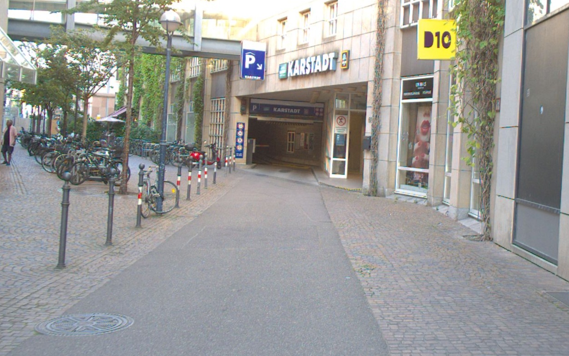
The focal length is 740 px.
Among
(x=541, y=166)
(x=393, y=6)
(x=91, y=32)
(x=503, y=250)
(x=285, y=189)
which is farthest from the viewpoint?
(x=91, y=32)

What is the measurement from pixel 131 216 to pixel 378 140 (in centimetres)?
904

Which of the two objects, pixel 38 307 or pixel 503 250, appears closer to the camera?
pixel 38 307

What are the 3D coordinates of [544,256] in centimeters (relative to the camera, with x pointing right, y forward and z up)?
(332, 934, -96)

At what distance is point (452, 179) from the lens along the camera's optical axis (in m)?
18.2

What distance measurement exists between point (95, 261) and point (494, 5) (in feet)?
24.1

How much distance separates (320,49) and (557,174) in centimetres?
1741

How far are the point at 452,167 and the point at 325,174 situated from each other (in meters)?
11.8

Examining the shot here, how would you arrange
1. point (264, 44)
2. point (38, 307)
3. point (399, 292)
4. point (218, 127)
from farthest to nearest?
point (218, 127)
point (264, 44)
point (399, 292)
point (38, 307)

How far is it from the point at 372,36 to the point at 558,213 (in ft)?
45.8

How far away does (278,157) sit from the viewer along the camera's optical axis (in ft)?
145

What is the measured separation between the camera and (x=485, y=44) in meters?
11.9

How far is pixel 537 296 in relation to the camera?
738 centimetres

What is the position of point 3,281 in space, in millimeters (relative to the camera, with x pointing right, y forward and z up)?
(-2865, 7888, -1004)

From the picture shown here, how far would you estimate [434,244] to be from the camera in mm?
11101

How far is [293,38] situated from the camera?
28440 mm

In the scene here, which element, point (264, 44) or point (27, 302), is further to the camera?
point (264, 44)

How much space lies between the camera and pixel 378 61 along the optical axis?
21.4m

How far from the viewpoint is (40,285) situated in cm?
797

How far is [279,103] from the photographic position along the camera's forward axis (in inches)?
1401

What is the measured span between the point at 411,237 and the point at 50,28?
19.4 metres

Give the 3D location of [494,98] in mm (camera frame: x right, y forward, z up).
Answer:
(3496, 12127, 1252)
